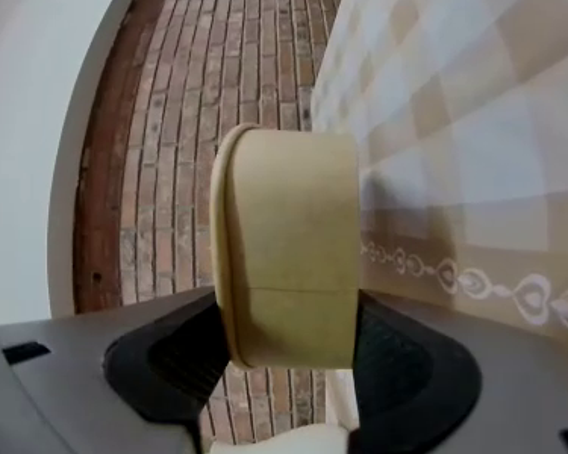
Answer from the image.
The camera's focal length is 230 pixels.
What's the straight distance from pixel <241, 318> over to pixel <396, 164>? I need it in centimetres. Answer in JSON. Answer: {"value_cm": 14.8}
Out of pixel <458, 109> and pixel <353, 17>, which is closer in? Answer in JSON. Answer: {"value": "pixel <458, 109>"}
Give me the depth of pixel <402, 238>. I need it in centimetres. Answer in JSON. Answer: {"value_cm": 16.3}
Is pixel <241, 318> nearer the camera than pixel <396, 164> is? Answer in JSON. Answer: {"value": true}
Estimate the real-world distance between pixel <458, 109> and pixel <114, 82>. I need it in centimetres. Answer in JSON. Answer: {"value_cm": 96.3}
